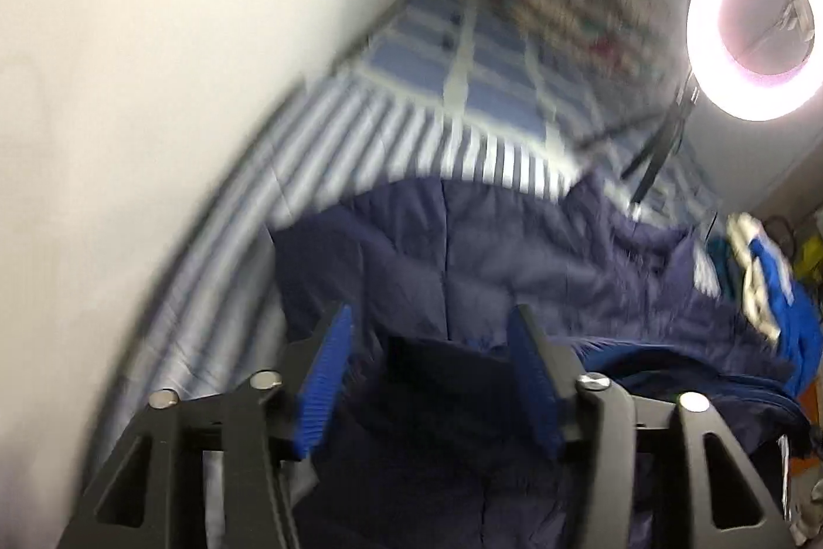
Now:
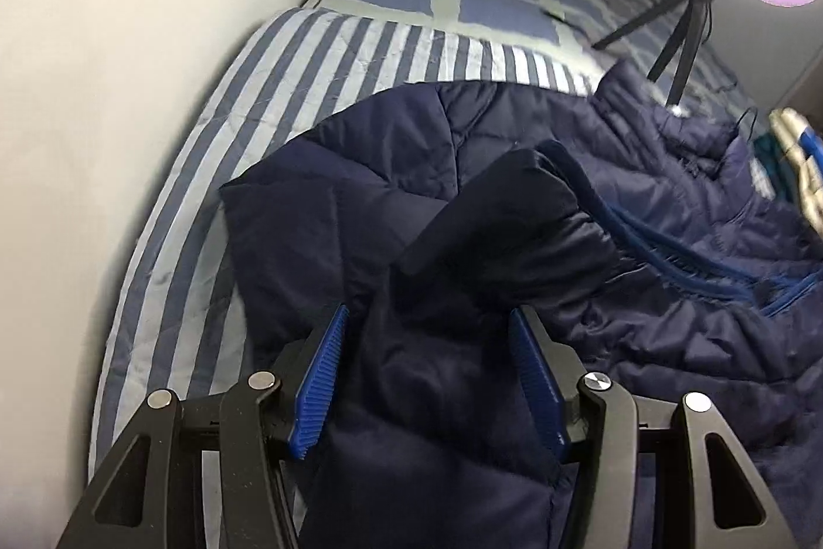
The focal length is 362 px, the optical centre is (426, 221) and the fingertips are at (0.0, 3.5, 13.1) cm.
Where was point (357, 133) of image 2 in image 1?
[378, 205]
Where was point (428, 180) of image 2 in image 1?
[425, 252]
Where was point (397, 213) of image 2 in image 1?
[403, 272]
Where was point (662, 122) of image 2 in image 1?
[618, 224]
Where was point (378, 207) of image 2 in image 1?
[391, 265]
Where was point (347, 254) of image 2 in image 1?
[368, 296]
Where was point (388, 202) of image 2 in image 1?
[398, 263]
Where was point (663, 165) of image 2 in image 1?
[610, 261]
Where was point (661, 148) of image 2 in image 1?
[611, 246]
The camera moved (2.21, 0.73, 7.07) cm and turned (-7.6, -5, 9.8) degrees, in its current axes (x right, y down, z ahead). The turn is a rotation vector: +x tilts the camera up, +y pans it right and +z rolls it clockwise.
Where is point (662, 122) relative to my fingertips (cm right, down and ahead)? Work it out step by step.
In image 1: (618, 224)
Lens distortion: too large to triangulate
Depth by eye: about 25.3 cm
Right of the camera: about 20.2 cm
Down from the camera: about -8.5 cm
From the fingertips = (right, down, depth) - fingertips = (20.2, -8.5, 25.3) - (0.0, 3.5, 13.1) = (20.2, -12.0, 12.2) cm
If I closed now, would that point be between the fingertips? no
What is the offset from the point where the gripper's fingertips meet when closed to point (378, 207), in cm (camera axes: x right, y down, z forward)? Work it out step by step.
In image 1: (391, 265)
Lens distortion: small
With the camera's turn undone = (391, 265) rotated by (7.6, 5, -9.8) degrees = (427, 219)
Disparity in x = 427 - 378 = 49 px
Pixels from centre = 427 - 426 = 1 px
Depth = (focal length * move right - pixels from centre * move ahead) / disparity = (362 * 2.21 - 1 * 7.07) / 49 = (800.02 - 7.07) / 49 = 792.95 / 49 = 16.2 cm
Right of the camera = (x - centre x) * depth / focal length = (378 - 426) * 16.2 / 362 = -2.1 cm
Down from the camera = (y - centre y) * depth / focal length = (207 - 221) * 16.2 / 362 = -0.6 cm
From the fingertips = (right, down, depth) - fingertips = (-2.1, -0.6, 16.2) - (0.0, 3.5, 13.1) = (-2.1, -4.1, 3.1) cm
If I closed now, would that point be between the fingertips? no
